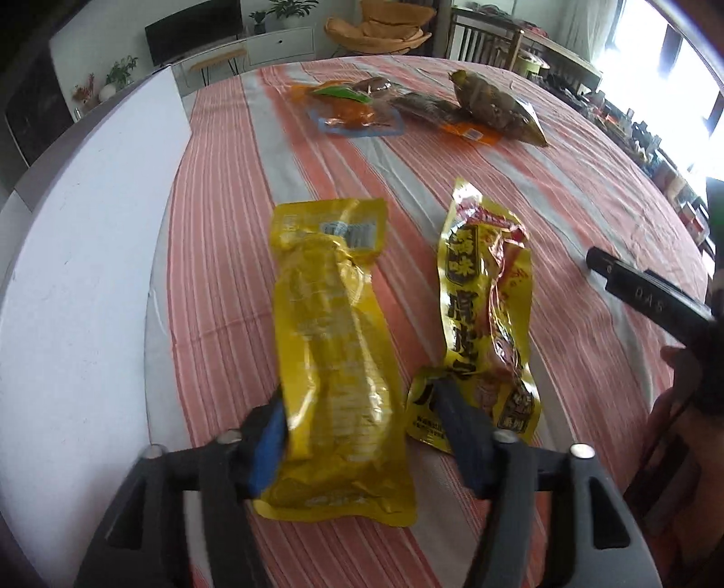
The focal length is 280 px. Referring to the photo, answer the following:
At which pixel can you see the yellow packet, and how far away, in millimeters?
[335, 357], 106 millimeters

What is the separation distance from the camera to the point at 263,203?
0.175 m

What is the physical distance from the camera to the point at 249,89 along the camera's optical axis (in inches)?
11.41

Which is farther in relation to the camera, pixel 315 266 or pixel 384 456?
pixel 315 266

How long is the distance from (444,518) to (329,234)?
0.487 ft

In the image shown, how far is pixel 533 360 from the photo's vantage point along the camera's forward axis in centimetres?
13.3

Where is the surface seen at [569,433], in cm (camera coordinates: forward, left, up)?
(11.4, -11.4, -6.8)

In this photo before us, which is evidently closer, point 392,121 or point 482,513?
point 482,513

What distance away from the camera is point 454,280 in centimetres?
13.3

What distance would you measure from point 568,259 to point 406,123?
200mm

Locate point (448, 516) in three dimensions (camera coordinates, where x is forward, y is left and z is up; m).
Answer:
(0.099, -0.038, -0.094)

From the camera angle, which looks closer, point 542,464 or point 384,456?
point 542,464

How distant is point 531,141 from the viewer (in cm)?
22.7

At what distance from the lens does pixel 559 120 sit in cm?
31.4

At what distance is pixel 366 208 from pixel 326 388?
0.096 meters

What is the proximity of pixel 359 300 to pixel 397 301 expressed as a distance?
32 millimetres

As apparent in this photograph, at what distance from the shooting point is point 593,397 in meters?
0.123

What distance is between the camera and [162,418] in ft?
0.364
